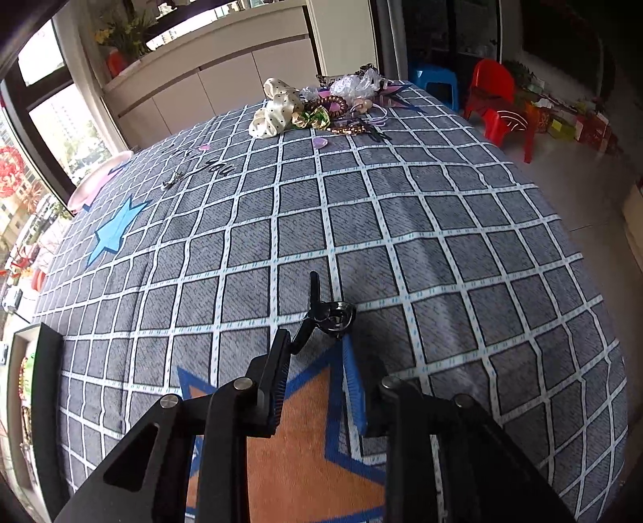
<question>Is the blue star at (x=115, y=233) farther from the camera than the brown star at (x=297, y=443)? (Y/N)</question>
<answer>Y</answer>
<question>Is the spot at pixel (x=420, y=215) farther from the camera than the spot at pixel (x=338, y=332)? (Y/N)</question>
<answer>Y</answer>
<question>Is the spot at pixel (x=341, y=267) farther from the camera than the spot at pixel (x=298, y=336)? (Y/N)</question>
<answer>Y</answer>
